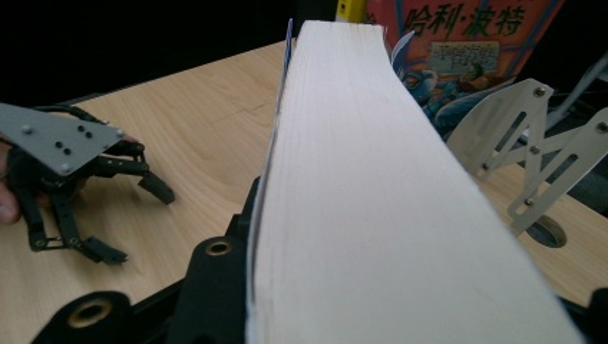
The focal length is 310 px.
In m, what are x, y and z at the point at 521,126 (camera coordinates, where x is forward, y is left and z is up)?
(0.320, -0.225, 0.047)

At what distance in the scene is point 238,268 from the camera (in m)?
0.065

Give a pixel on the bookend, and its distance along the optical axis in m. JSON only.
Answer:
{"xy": [531, 135], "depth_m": 0.316}

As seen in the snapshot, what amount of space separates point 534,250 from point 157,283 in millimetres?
405

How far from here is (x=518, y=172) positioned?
1.417ft

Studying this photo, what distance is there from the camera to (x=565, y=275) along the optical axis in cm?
33.2

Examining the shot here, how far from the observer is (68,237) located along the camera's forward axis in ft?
0.868

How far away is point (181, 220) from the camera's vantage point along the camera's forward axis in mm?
343

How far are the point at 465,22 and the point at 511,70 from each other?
0.084 metres

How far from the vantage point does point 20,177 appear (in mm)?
250

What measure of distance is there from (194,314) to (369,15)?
0.242 meters

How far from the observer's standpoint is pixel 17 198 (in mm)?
253

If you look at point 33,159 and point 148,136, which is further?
point 148,136

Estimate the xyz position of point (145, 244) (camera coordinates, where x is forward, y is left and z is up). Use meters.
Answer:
(0.321, 0.163, -0.075)

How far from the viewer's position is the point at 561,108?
5.262 ft

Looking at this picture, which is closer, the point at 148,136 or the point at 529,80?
the point at 529,80

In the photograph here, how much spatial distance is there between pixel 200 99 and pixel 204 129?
0.074 m

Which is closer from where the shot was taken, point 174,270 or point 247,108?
point 174,270
